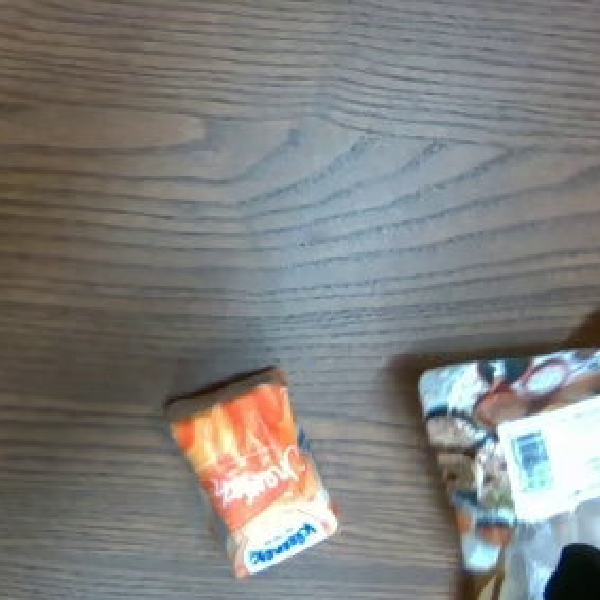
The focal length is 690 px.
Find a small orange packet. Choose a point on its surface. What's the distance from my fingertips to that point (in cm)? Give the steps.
Where the fingertips would meet: at (208, 574), depth ≈ 9.5 cm
Small orange packet: at (234, 425), depth ≈ 27.5 cm
Forward = object depth − fingertip depth = 27.5 − 9.5 = 18.0 cm
Right of the fingertips ≈ 0.9 cm
Down from the fingertips ≈ 0.4 cm
Straight-line distance = √(forward² + right² + down²) = √(18.0² + 0.9² + 0.4²) = 18.0 cm
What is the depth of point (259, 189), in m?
0.293
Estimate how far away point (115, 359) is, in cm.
29.9
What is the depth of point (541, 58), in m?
0.294
